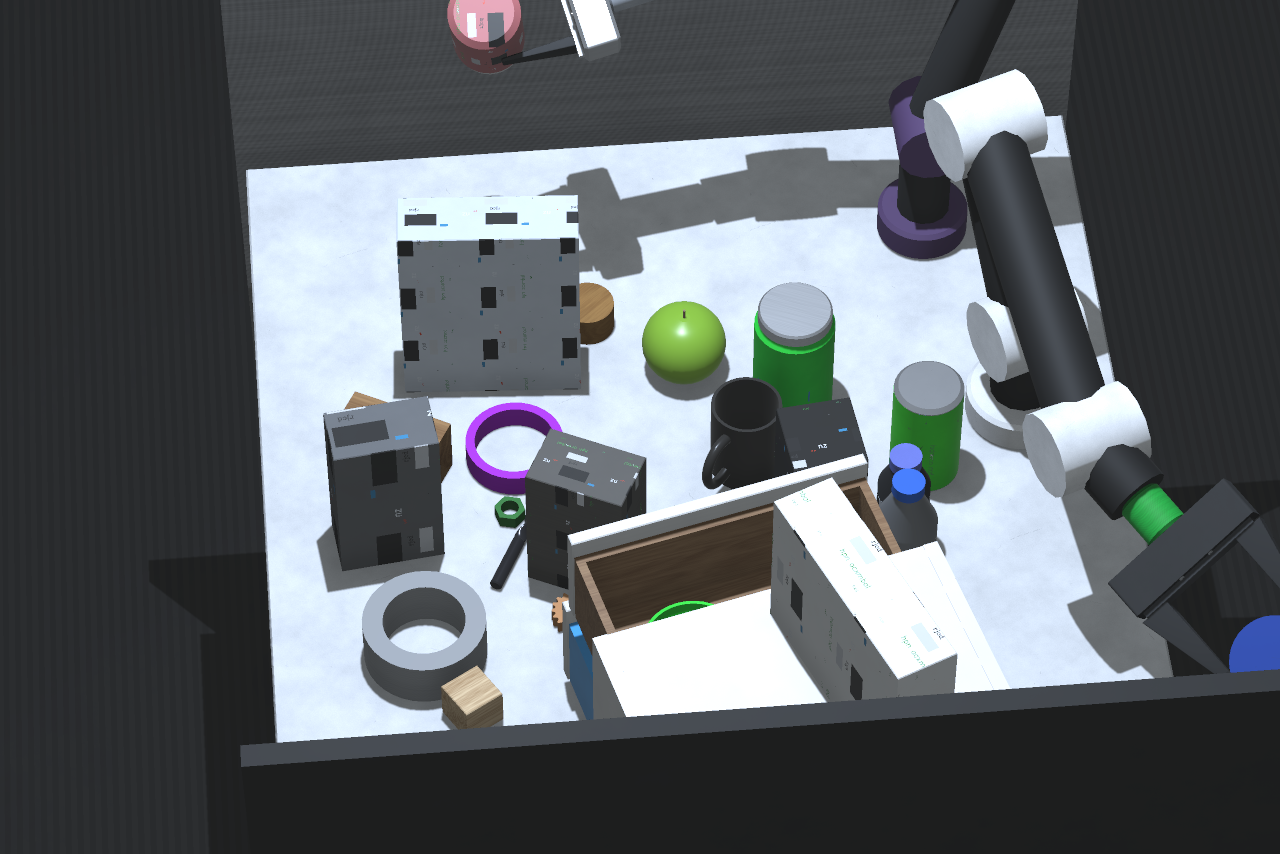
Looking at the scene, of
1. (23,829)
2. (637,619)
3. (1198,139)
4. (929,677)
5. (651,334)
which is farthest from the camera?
(1198,139)

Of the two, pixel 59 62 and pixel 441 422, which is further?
pixel 59 62

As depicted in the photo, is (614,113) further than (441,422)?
Yes

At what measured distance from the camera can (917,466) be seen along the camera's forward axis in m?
4.441

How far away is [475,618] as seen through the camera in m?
4.430

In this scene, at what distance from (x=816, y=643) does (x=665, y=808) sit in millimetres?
378

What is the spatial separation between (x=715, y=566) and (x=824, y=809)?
58.2 cm

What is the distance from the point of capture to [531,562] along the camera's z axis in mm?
4500

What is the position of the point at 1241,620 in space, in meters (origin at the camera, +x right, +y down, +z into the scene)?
(0.698, 0.224, 5.623)

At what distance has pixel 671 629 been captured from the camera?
13.660 ft

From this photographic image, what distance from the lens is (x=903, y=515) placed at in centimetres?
437.6

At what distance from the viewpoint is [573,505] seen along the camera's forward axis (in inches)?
173.56

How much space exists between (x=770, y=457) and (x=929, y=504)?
0.729 feet

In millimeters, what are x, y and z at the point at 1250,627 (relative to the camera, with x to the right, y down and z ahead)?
(532, 175, 4225)

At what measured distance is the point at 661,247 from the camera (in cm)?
478.0

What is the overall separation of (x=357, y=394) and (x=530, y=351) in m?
0.172

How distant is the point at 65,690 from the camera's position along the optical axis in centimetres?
556.0

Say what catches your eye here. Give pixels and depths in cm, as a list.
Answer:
- nut (509, 505): 456.7 cm
